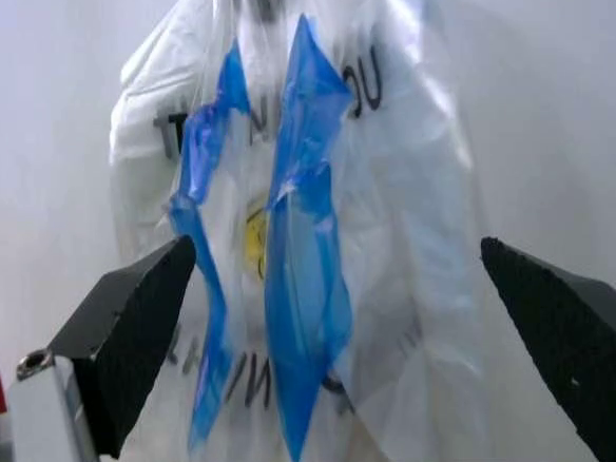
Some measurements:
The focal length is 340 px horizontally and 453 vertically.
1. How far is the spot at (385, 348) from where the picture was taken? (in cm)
25.8 cm.
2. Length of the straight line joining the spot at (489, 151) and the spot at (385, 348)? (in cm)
13.6 cm.
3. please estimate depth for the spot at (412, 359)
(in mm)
248 mm.
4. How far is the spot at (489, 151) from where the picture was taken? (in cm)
26.1 cm.
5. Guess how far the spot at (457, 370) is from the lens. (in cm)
22.7 cm.
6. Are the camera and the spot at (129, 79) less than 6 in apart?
No.
